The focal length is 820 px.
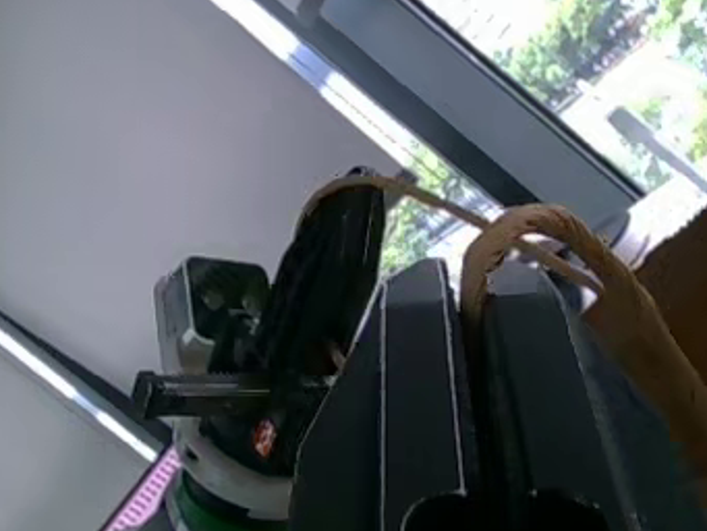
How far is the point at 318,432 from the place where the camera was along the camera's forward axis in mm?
73

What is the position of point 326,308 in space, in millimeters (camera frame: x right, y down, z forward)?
(-9, 14, 273)

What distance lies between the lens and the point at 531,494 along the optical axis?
63mm

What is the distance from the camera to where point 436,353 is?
76 mm

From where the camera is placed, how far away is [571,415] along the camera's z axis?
2.67 inches

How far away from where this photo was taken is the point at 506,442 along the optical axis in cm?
6.7

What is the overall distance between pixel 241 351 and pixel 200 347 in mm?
20

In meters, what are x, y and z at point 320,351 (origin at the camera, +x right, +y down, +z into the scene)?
(-0.011, 0.028, 0.276)

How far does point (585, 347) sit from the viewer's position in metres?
0.076

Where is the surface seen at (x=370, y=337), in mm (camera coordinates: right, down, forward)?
(2, 7, 82)

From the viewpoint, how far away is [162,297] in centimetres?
33.3

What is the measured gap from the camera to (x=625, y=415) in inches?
2.71

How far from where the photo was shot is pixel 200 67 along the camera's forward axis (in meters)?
1.265
